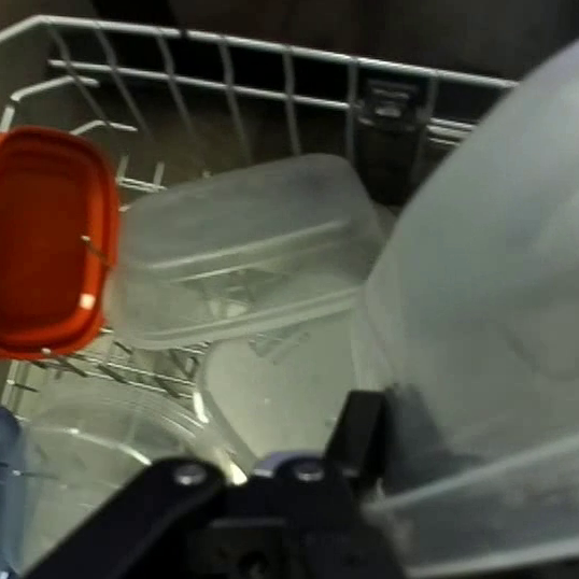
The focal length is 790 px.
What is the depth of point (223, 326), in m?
0.521
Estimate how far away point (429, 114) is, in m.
0.494
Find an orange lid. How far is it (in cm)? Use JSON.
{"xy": [41, 189], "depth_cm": 57.2}
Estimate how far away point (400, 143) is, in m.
0.530
